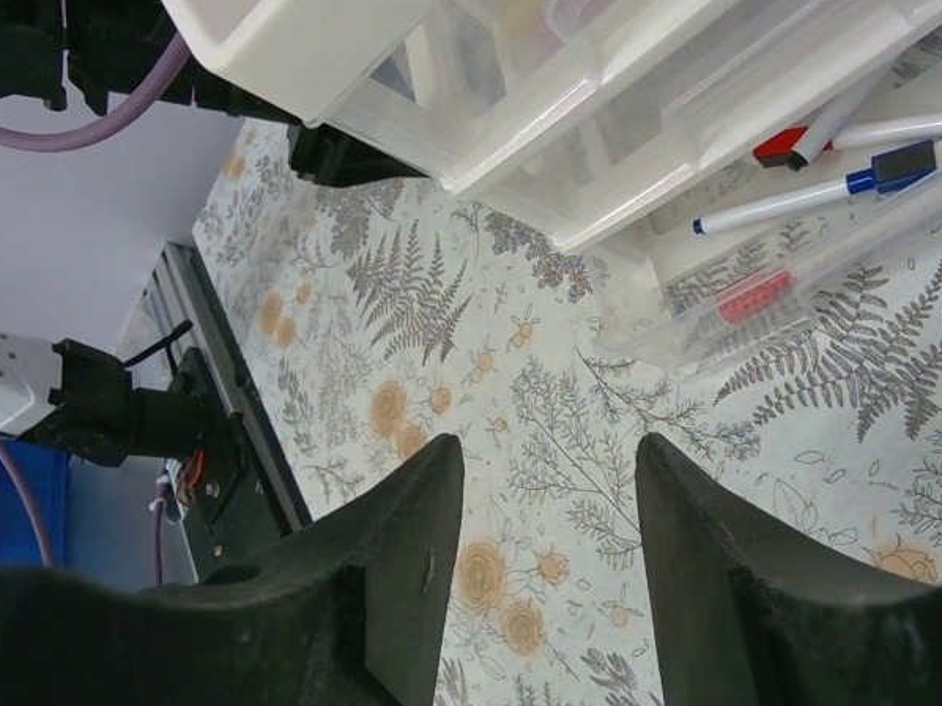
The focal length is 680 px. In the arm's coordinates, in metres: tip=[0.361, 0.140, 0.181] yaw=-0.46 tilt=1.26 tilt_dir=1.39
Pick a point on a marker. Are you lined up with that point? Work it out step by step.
Marker: at (909, 163)
Going straight down, the gripper lands at: (827, 499)
Gap right in the picture ≈ 0.053 m
Gap up in the picture ≈ 0.125 m
Picture right, in the arm's axes = (cos(yaw), sin(yaw)) = (cos(-0.46), sin(-0.46)) = (0.896, -0.444)
Picture up, in the arm's axes = (-sin(yaw), cos(yaw)) = (0.444, 0.896)
Move = gap right · picture right + gap up · picture up = 0.053 · (0.896, -0.444) + 0.125 · (0.444, 0.896) = (0.103, 0.088) m
Goal = tip + move = (0.361, 0.140) + (0.103, 0.088) = (0.464, 0.228) m
Distance to move = √(0.103² + 0.088²) = 0.135 m
Lined up (within 0.02 m)? 0.135 ≥ 0.02, so no
